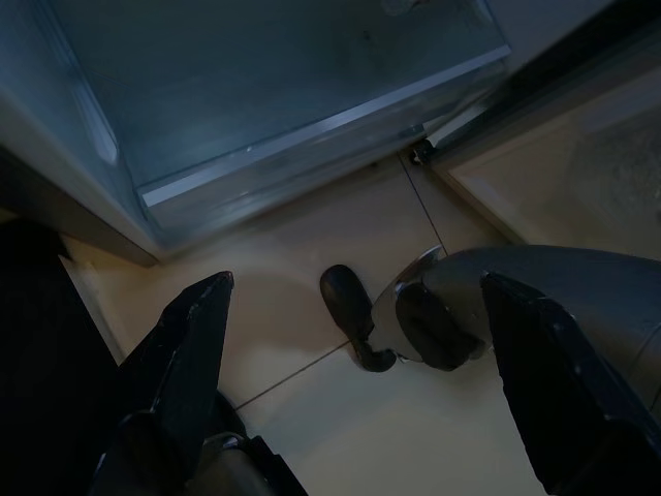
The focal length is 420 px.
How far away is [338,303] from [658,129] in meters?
0.466

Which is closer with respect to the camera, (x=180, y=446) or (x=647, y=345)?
(x=180, y=446)

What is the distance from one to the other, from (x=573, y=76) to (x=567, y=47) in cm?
3.1

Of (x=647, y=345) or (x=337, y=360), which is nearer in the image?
(x=647, y=345)

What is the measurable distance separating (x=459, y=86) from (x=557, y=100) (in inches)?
4.34

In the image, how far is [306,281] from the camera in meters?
0.669

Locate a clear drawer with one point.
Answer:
(269, 93)

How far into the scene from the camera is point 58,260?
21.65 inches

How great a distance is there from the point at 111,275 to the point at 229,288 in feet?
1.829

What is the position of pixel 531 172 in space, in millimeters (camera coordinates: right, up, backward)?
(274, 103, -559)

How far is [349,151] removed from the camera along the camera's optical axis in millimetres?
541

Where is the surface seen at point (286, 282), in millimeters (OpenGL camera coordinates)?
(-71, -56, -657)

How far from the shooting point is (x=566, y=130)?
47.5cm

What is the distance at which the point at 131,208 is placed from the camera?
1.210 feet

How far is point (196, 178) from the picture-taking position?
1.239 ft

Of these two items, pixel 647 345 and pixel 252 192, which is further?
pixel 252 192

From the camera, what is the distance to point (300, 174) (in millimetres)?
537

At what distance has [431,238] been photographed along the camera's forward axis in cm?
73.9
